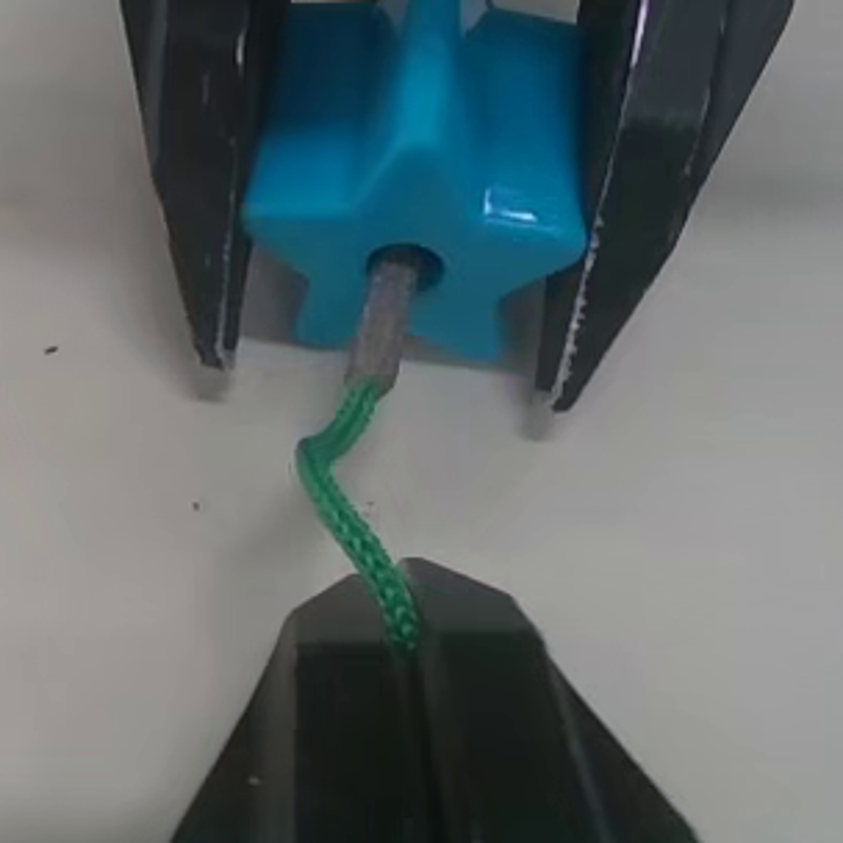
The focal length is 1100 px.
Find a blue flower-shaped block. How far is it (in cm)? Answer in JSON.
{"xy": [422, 117], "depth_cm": 9.4}
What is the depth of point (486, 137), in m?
0.101
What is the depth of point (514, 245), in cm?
10.0
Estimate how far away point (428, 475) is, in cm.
11.0
